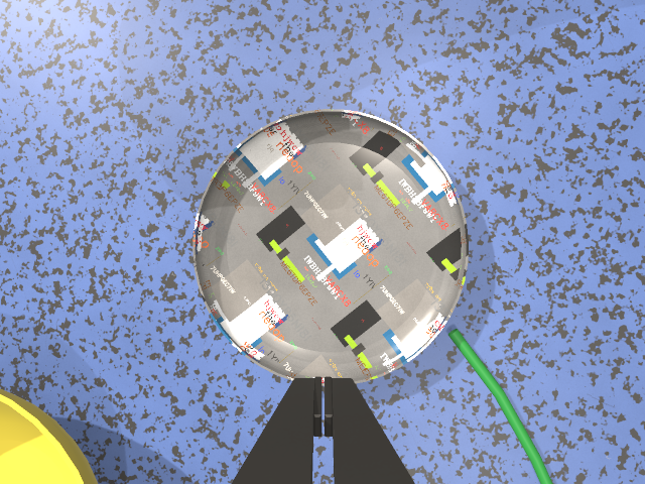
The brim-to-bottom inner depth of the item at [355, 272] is 1.3 centimetres.
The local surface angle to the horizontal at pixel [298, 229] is 0 deg.
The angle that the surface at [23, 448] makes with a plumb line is 90 deg.
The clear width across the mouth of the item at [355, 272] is 14.7 centimetres.
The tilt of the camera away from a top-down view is 6 deg.
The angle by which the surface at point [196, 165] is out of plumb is 90 deg.
